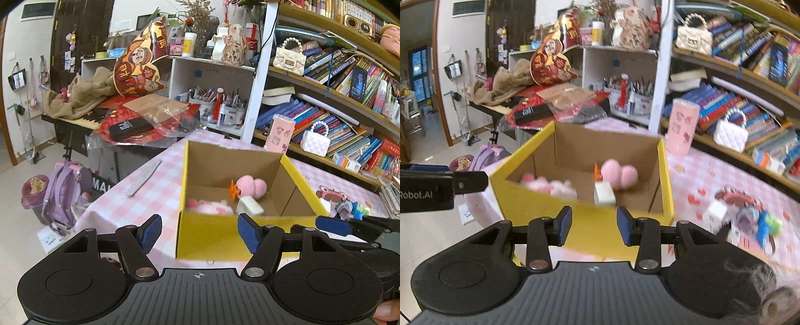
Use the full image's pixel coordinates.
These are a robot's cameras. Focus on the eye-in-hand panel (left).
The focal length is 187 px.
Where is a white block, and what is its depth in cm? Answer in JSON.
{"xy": [250, 206], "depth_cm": 36.7}
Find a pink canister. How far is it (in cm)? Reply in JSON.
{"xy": [278, 134], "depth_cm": 59.5}
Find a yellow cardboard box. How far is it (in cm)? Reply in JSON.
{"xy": [215, 235], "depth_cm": 25.3}
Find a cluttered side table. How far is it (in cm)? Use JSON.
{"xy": [96, 118], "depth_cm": 74.1}
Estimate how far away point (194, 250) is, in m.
0.276
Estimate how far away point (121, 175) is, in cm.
130.8
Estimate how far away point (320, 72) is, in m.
0.568
